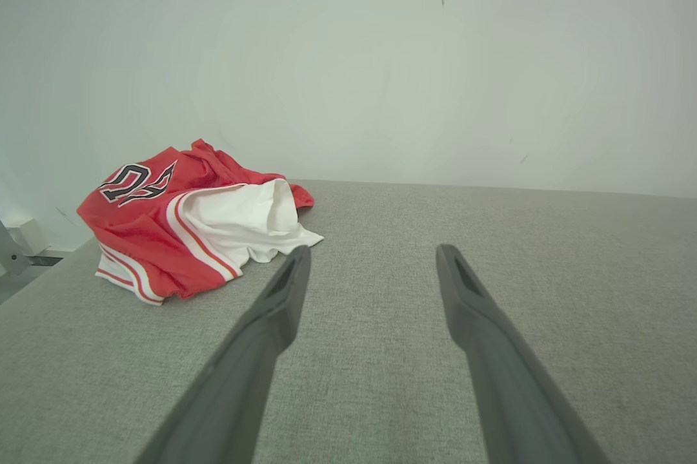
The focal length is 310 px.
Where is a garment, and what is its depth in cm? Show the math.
Position in the image: (186, 214)
Edge pixels: (102, 253), (285, 181)
Span in the image = √((285 − 102)² + (253 − 181)²) = 197 px
True span ≈ 15.8 cm
Distance from the camera = focal length × true span ÷ span in the image = 310 × 15.8 ÷ 197 = 24.9 cm
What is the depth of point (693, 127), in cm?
53.6
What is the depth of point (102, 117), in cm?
60.2
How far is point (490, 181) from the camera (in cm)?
61.5
